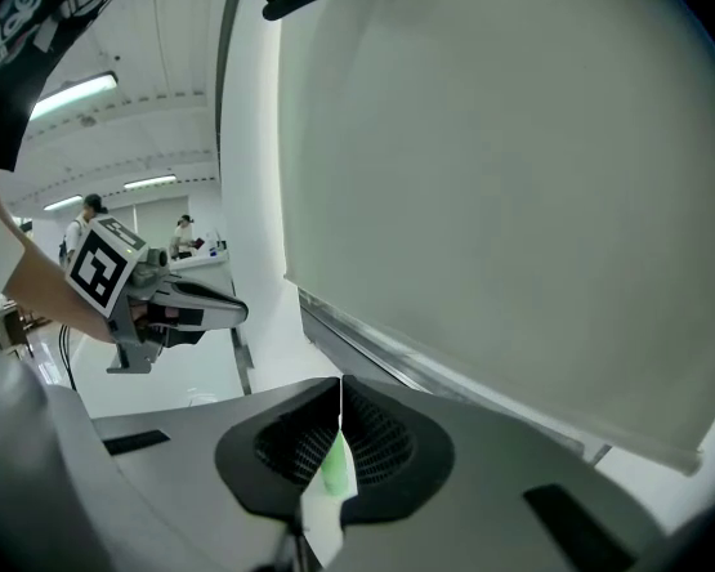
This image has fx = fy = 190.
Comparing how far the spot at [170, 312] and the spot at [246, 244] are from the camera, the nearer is the spot at [170, 312].
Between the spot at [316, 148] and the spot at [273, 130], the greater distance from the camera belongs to the spot at [273, 130].
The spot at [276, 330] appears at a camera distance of 634 mm.
